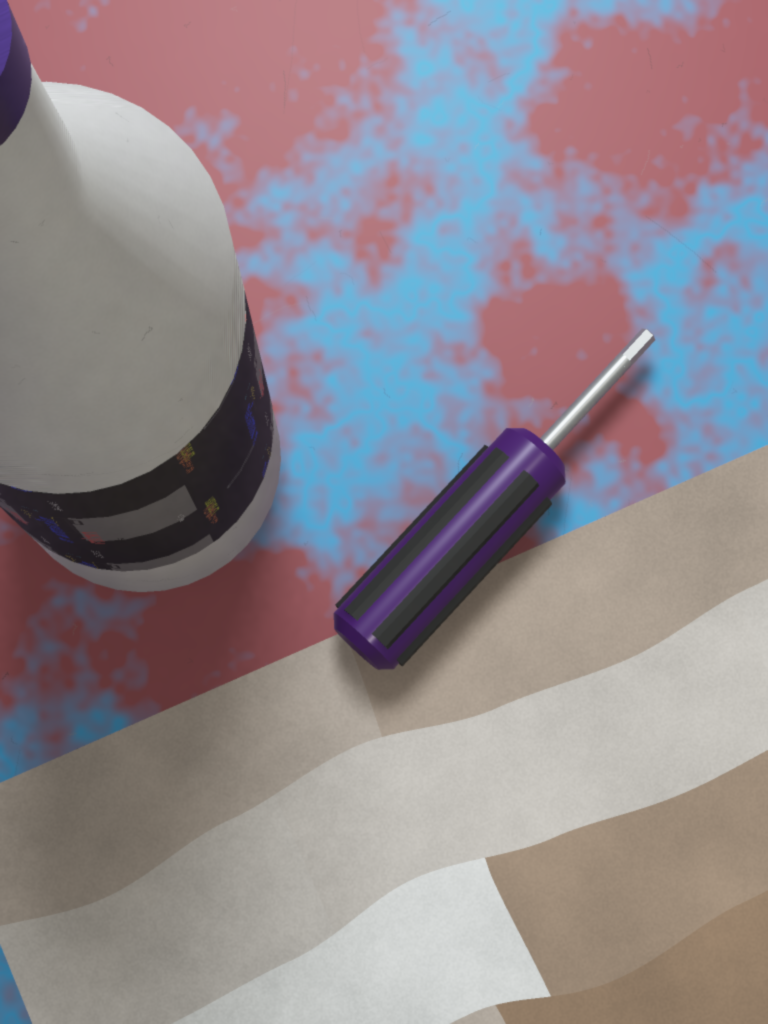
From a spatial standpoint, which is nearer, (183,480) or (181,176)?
(181,176)

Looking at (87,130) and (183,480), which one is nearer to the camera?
(87,130)

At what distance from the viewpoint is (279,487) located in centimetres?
59.4

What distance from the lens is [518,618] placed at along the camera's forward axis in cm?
58.7

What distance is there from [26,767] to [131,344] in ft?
0.729

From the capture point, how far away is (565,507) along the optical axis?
59.3 centimetres

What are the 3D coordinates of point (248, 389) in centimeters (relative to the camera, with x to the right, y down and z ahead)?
(-3.0, -2.7, 47.4)

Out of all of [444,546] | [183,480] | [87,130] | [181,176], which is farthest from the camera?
[444,546]

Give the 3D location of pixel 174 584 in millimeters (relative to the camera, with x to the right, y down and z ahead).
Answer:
(-58, 20, 583)

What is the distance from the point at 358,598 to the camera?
567 millimetres

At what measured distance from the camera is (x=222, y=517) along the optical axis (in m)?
0.533

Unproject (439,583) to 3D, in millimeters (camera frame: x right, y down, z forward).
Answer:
(15, 19, 566)

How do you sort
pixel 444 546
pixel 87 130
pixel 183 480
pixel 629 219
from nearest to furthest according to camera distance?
pixel 87 130 < pixel 183 480 < pixel 444 546 < pixel 629 219

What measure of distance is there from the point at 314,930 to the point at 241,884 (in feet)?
0.076

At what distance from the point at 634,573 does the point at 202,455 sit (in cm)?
17.0

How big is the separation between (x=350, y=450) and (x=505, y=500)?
5.2cm

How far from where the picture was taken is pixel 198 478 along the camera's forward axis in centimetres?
47.6

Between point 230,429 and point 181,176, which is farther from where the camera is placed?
point 230,429

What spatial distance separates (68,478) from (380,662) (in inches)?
6.35

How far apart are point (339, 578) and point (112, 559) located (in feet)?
0.269

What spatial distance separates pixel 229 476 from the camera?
50.3cm

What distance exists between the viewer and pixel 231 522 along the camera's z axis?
54.7cm

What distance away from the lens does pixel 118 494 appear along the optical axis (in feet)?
1.478
